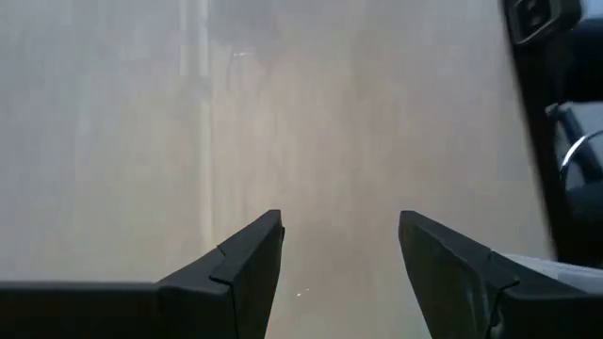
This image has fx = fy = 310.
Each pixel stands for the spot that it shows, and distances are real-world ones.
The straight-line distance between pixel (109, 265) and pixel (360, 121) is 26.5 cm.
As the crow flies, pixel (154, 95) to pixel (88, 316) is 30.8 cm.
Pixel (263, 32) and pixel (152, 112) are 13.9 cm apart.
From where the picture was taken, pixel (88, 316) is about 3.6 cm away.
For pixel (263, 32) versus pixel (85, 275), closer to the camera is pixel (85, 275).
The estimated depth of pixel (154, 95) from the camera is 30.2 cm.
